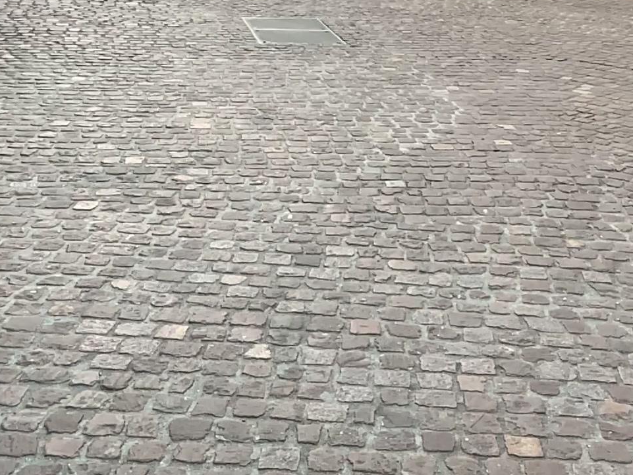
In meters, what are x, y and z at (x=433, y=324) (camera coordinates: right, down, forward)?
(0.36, 0.27, 3.25)

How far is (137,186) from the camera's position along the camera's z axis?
4.49 m

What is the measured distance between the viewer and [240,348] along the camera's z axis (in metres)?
3.04

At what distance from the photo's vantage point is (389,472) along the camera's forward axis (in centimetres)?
245

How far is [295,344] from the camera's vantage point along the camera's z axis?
3.08 meters

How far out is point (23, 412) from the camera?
268 cm

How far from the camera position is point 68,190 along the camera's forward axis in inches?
173

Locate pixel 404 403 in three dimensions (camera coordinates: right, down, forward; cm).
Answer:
(23, 43, 276)

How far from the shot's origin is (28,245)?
3792 millimetres

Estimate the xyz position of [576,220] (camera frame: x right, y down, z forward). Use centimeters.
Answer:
(108, -7, 431)

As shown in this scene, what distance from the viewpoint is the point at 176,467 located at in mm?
2452

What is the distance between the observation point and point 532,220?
4297mm
